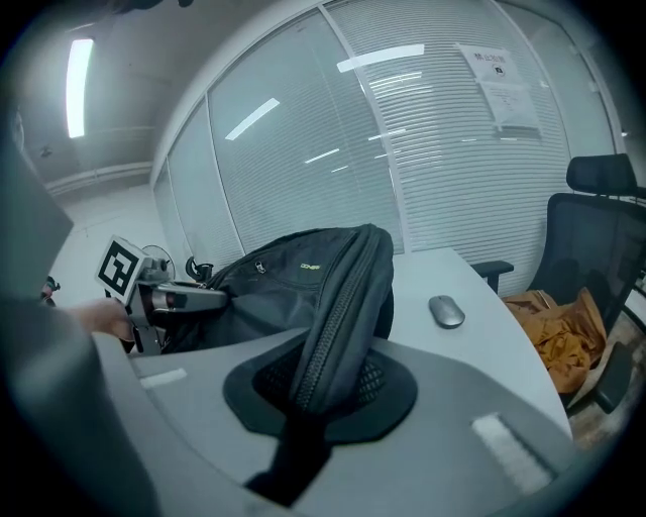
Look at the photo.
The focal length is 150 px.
How much further from the lens than the surface at (388, 127) is the surface at (217, 166) in inches?
Answer: 15.9
So how far away from us is the surface at (456, 221) in this picture in inches?
Answer: 20.9
What's the depth to the surface at (365, 176) in inches?
Answer: 24.2
Need depth of the surface at (282, 220) from the camera. In inches, please.
Answer: 33.9
The surface at (201, 235): more than 100 inches from the lens or not? Reply YES or NO.
Answer: NO
the surface at (213, 301) further than 10 inches from cam
Reply YES or NO.
Answer: NO
